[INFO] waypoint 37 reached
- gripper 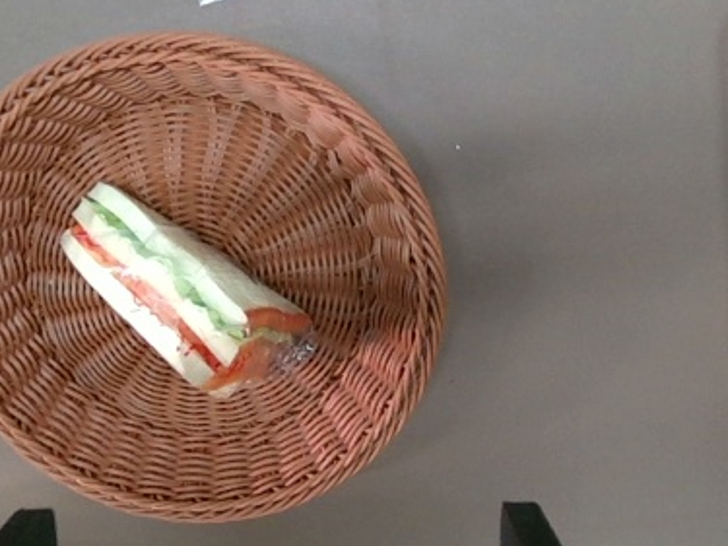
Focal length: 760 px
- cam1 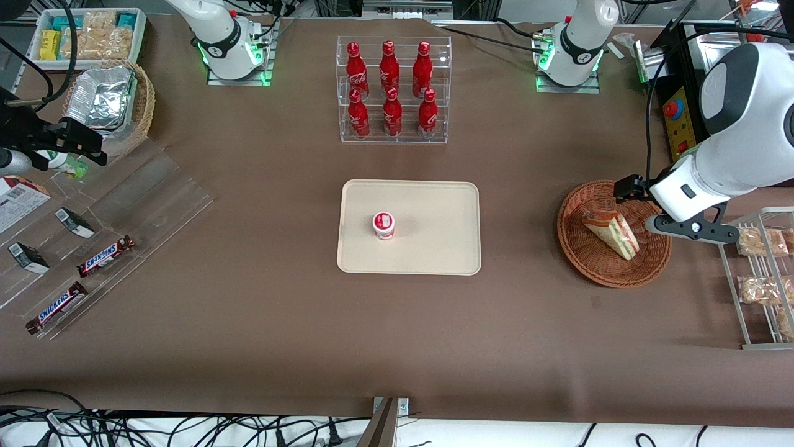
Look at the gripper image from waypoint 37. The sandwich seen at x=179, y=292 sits 0.38 m from the camera.
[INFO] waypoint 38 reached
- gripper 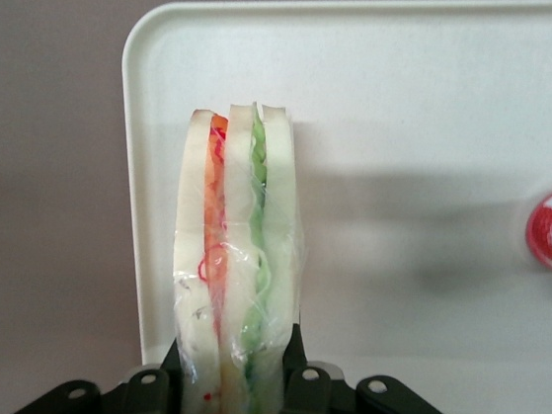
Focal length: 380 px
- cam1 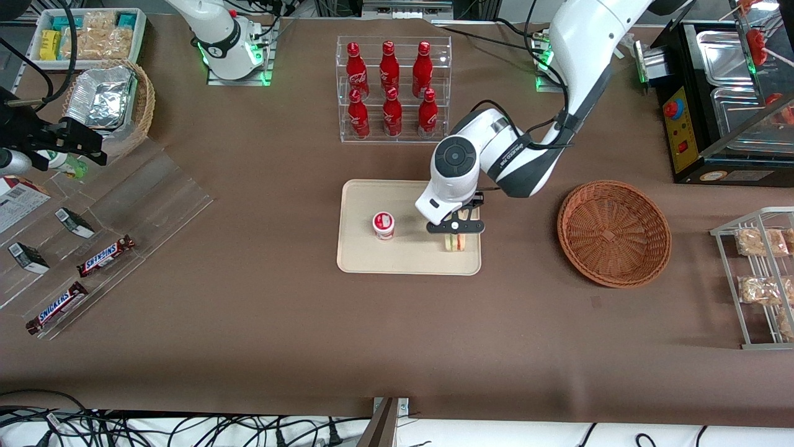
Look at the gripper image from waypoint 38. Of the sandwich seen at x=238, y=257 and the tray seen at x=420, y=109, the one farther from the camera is the tray.
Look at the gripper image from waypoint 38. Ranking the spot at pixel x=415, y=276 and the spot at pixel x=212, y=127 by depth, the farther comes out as the spot at pixel x=415, y=276.
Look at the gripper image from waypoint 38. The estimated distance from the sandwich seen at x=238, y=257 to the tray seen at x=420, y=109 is 0.14 m.
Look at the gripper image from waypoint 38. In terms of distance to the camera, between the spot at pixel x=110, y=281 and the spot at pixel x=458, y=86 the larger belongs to the spot at pixel x=110, y=281.
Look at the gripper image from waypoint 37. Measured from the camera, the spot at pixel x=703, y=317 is 0.50 m away.
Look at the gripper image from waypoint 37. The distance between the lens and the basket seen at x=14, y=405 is 0.46 m.
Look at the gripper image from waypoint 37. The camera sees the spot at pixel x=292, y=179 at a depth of 0.45 m.
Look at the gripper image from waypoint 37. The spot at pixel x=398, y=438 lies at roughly 0.52 m from the camera.
